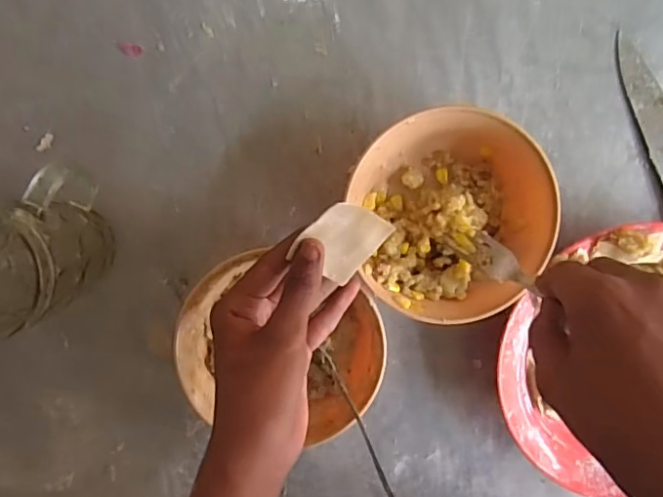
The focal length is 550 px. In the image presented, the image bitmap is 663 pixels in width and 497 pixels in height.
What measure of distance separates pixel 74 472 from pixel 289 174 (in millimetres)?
296

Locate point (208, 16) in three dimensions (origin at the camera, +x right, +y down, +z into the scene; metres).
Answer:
(-0.088, -0.167, 0.391)

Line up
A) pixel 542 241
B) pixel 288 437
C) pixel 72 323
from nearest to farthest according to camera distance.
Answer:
pixel 288 437
pixel 542 241
pixel 72 323

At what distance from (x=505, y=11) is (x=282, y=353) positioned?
0.290 m

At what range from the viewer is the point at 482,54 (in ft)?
1.307

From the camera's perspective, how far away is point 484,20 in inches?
15.46

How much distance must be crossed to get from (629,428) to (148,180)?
0.340 m

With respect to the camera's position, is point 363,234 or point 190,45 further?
point 190,45

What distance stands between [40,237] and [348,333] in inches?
8.50

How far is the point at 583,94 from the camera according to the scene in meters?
0.402

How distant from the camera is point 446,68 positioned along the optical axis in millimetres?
398

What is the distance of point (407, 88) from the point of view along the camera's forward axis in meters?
0.400

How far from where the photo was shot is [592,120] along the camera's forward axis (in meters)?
0.405

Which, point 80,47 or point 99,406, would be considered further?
point 99,406

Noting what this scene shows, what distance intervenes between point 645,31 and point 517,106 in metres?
0.105

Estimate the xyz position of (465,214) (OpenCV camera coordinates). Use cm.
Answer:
(9.5, -2.4, 38.7)

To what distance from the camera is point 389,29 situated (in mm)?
393

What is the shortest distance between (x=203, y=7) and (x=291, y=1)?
63mm

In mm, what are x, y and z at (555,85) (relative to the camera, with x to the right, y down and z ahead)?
(165, -121, 402)

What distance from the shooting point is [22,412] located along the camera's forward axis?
0.436 meters

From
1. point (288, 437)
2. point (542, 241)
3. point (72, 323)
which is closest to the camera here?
point (288, 437)

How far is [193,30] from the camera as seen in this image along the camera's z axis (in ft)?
1.286

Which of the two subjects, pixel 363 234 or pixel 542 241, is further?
pixel 542 241
